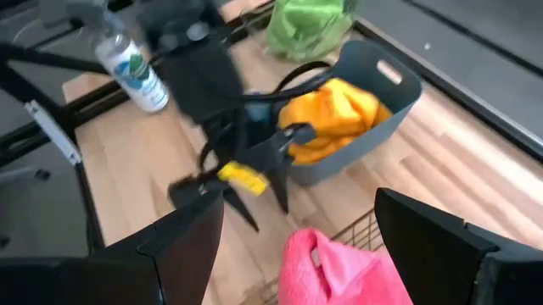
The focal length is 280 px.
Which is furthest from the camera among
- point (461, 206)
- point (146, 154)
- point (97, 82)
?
point (97, 82)

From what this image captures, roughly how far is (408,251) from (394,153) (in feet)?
1.573

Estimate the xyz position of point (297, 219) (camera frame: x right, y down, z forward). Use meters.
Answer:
(0.035, 0.117, 0.489)

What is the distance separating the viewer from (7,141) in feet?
2.176

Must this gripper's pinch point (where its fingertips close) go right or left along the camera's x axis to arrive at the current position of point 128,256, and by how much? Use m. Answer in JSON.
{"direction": "left", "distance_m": 0.042}

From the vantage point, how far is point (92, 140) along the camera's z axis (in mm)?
652

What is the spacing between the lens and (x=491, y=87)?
5.350 ft

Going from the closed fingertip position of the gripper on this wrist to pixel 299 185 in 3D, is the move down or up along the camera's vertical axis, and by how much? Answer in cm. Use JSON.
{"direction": "down", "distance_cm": 4.2}

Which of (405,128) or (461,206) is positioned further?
(405,128)

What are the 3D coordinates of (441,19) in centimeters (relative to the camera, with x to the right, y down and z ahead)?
(118.3, -96.2, 196.9)

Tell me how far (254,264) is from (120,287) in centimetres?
44.4

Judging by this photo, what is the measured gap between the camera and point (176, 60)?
0.686 feet

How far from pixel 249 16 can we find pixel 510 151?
0.702 m

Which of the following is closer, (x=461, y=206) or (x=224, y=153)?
(x=224, y=153)

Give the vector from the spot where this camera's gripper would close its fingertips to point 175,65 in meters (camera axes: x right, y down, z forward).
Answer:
(-0.089, -0.085, 0.100)

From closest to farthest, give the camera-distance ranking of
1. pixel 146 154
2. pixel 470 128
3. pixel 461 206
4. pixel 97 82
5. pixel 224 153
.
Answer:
pixel 224 153 < pixel 461 206 < pixel 470 128 < pixel 146 154 < pixel 97 82

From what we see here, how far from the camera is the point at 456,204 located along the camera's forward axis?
46.5 cm

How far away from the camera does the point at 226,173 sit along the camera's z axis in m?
0.297

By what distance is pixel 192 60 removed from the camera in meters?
0.213

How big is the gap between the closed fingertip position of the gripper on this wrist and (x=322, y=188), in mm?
411

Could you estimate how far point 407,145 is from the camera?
1.741 feet

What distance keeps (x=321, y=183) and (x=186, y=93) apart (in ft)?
1.160

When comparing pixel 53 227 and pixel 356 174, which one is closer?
pixel 356 174

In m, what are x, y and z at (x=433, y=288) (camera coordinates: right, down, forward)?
(0.042, 0.036, 0.073)

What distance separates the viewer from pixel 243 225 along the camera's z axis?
1.627ft

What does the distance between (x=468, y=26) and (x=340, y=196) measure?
209.1cm

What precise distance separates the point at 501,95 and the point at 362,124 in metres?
1.642
